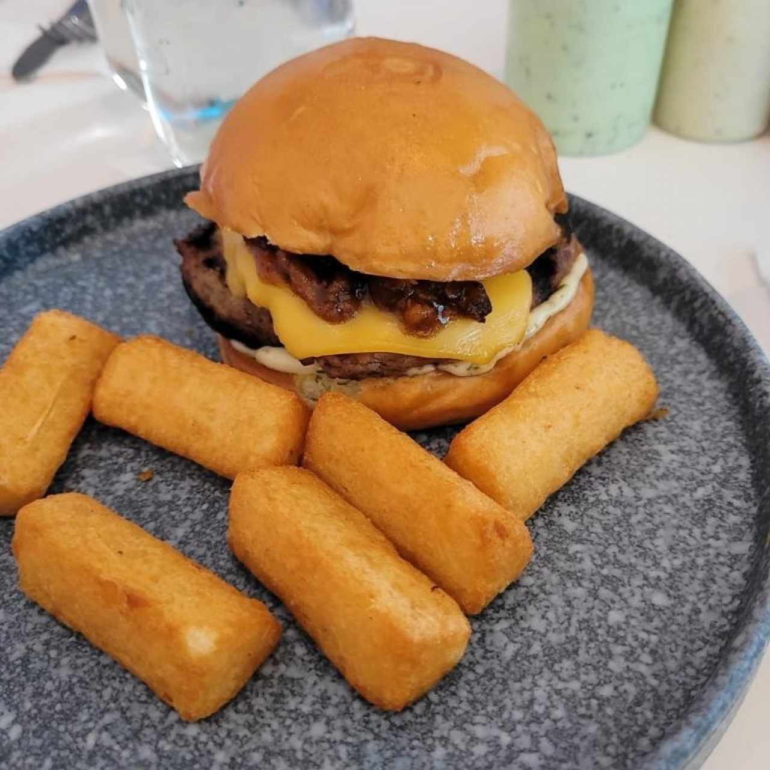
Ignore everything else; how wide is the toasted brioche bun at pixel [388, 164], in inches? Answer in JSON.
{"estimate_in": 3.8}

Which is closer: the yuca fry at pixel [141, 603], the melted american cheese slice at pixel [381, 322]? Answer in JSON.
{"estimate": "yuca fry"}

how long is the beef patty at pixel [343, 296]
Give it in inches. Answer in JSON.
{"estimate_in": 3.9}

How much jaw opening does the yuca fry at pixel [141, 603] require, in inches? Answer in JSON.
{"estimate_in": 1.2}

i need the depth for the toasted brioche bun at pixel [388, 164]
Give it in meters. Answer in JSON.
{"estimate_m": 0.345}

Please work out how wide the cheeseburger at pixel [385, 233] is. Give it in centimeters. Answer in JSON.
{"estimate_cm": 11.4}

